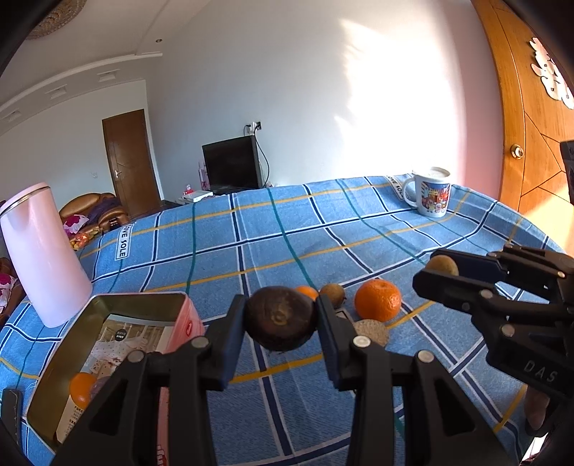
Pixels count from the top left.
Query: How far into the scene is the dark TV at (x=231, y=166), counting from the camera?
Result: roughly 1757 millimetres
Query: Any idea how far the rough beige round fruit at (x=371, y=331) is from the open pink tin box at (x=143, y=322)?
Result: roughly 243 millimetres
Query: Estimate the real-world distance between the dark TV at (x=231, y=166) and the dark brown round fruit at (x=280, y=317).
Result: roughly 1849 millimetres
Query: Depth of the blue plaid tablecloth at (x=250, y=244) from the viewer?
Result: roughly 359 millimetres
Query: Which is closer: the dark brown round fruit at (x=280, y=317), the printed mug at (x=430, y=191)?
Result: the dark brown round fruit
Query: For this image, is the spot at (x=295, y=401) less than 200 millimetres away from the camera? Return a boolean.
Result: true
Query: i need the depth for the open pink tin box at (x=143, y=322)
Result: roughly 212 millimetres
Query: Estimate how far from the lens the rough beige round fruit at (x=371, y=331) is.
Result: roughly 153 millimetres
